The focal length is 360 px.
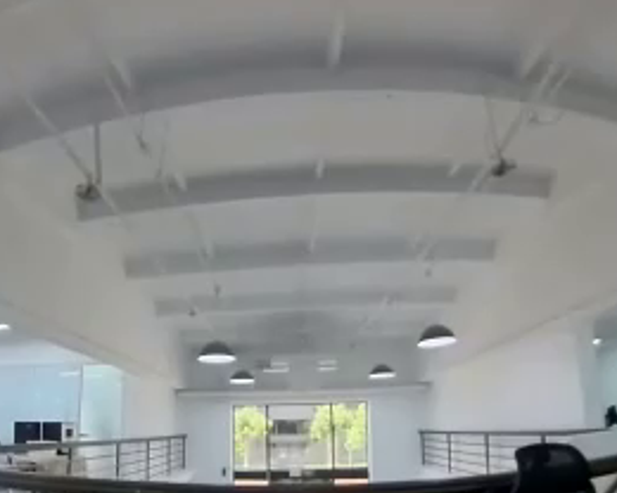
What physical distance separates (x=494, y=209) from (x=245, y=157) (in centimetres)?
321.4

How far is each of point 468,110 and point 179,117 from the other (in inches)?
99.25

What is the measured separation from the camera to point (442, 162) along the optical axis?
401.0 centimetres

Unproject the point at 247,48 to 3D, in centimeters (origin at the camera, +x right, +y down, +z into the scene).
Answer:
(-37.1, -143.2, 253.6)

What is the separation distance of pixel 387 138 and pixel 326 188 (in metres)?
0.81

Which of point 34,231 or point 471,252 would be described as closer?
point 34,231

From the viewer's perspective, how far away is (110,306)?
4.36 meters

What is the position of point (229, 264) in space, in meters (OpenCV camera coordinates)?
(-1.129, 0.233, 5.114)

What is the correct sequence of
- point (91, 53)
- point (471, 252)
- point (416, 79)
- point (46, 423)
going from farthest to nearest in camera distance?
point (471, 252)
point (46, 423)
point (416, 79)
point (91, 53)

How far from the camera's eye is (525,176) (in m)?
4.28

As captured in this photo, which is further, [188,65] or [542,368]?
[542,368]

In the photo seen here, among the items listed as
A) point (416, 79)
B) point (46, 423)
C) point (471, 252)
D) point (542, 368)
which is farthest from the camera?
point (471, 252)

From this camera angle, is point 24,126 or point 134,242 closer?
point 24,126

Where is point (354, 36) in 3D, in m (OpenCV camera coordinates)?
(0.366, -1.492, 2.573)

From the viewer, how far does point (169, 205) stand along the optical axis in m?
3.82

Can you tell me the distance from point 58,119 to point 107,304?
273.2 centimetres

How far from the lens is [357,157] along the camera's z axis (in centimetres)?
387.3

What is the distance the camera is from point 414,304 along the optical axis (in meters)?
6.31

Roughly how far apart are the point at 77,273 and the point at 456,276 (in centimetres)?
570.2

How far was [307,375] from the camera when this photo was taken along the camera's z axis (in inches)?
270.54

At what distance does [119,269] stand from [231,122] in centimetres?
293.5

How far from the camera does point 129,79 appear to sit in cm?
248.2

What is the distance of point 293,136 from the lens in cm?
348.9
